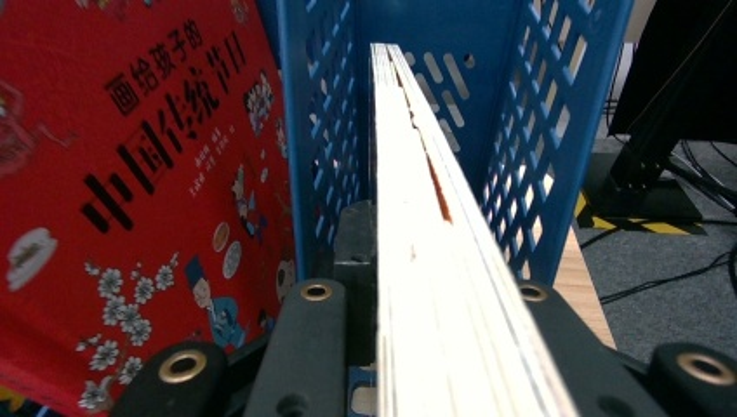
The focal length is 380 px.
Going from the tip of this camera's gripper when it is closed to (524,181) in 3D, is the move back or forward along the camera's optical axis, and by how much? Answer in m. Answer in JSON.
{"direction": "forward", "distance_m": 0.043}

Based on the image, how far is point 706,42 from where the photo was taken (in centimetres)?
85.4

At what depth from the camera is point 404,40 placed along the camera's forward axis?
20.2 centimetres

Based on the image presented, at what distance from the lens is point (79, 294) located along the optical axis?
8.5 centimetres

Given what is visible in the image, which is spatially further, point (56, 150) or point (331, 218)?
point (331, 218)

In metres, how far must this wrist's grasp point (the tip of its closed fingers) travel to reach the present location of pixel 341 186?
0.08

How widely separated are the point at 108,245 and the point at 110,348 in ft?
0.08

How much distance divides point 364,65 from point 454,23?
5.2cm

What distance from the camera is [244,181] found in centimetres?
16.3

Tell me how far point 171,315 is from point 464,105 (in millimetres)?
186

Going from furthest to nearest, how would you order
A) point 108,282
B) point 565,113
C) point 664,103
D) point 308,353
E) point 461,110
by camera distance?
point 664,103 > point 461,110 > point 565,113 > point 108,282 > point 308,353

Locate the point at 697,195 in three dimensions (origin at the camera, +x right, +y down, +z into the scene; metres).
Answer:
(1.040, -0.044, 1.173)

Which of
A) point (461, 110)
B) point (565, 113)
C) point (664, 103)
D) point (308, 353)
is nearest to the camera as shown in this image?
point (308, 353)

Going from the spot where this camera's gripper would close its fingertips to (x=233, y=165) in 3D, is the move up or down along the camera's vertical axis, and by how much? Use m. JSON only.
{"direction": "up", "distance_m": 0.026}

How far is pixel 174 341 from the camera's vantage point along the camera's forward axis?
0.375 ft

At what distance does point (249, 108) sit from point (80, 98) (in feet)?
0.29

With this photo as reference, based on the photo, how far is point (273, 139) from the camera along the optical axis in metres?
0.20

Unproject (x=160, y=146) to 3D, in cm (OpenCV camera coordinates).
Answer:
(-6.2, -1.9, 11.3)

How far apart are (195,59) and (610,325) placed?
104.2 cm

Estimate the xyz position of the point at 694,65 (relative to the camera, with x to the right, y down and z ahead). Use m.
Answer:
(0.780, -0.343, 0.890)

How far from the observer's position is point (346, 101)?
185 millimetres

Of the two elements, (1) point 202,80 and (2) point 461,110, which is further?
(2) point 461,110

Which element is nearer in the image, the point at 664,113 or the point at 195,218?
the point at 195,218

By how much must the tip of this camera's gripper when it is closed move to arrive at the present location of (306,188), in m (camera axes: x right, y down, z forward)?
(-0.029, -0.015, 0.012)

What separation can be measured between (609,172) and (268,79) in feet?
4.34

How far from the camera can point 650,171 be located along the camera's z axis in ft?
3.65

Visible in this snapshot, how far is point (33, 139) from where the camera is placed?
0.251ft
